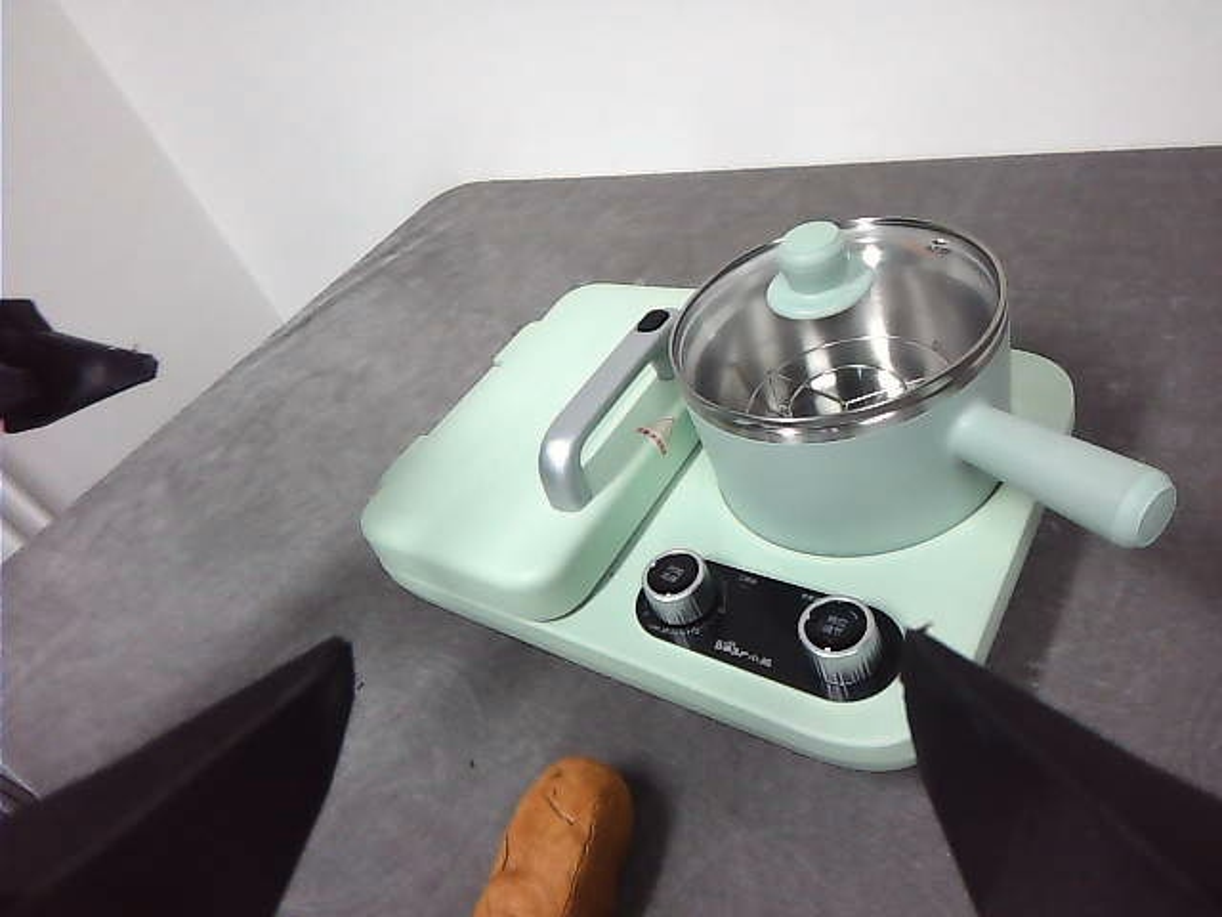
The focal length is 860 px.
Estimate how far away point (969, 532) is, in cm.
40.5
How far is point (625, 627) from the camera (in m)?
0.44
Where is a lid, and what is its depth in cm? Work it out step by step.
Position in the image: (837, 325)
Edges: (672, 342), (1005, 316)
Size in pixels = √((1005 - 672)² + (342 - 316)²) = 334 px
Actual size ≈ 15.4 cm
Depth = focal length × actual size / size in pixels = 860 × 15.4 / 334 = 39.7 cm
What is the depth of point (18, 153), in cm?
125.1
